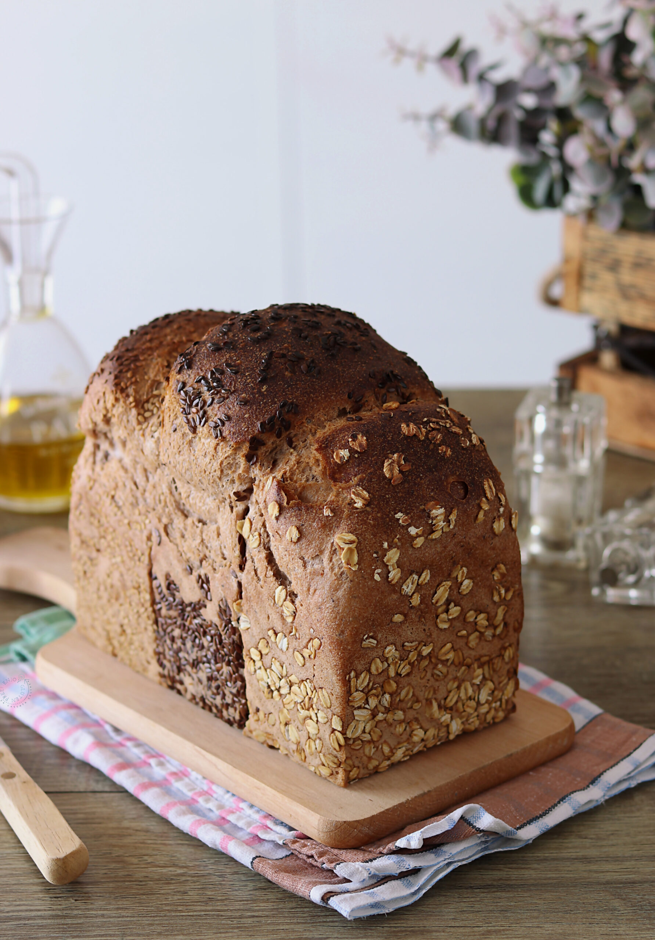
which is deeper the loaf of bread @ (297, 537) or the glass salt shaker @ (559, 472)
The glass salt shaker lies farther out.
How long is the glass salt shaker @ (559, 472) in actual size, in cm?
9.5cm.
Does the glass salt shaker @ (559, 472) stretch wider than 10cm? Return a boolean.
false
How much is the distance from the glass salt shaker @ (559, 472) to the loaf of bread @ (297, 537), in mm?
Somewhere around 271mm.
